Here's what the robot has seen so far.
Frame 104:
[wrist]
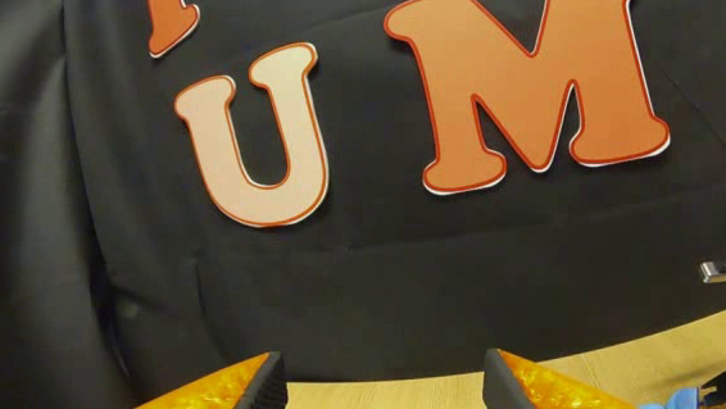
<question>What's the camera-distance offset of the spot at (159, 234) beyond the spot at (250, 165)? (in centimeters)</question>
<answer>12.3</answer>
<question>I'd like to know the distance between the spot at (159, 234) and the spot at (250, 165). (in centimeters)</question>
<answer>31.1</answer>
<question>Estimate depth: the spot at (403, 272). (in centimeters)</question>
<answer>63.7</answer>
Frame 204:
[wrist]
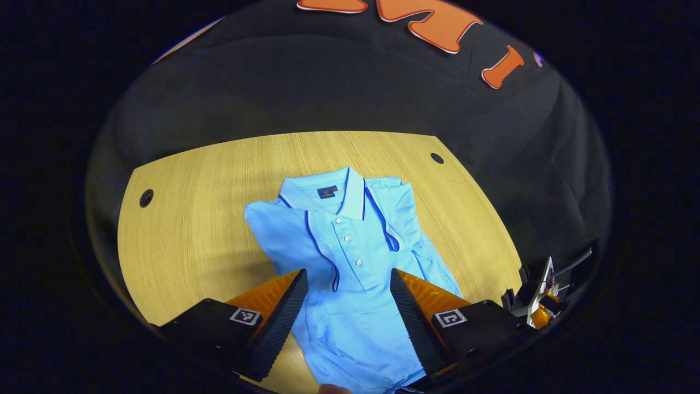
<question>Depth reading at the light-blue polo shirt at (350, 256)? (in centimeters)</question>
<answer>27.2</answer>
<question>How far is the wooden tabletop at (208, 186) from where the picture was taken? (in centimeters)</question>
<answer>27.6</answer>
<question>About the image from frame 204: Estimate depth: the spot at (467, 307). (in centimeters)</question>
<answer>6.2</answer>
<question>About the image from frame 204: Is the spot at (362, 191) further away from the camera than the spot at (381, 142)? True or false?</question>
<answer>False</answer>
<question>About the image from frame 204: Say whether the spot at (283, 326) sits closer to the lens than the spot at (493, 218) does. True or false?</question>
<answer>True</answer>
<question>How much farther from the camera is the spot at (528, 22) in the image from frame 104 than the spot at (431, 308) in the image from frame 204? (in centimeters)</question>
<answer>41.0</answer>
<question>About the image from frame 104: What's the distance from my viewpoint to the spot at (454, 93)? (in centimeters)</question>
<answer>53.2</answer>
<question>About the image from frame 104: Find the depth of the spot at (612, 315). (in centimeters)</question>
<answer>58.3</answer>
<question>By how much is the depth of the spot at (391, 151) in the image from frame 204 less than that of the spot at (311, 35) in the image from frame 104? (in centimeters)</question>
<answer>10.8</answer>
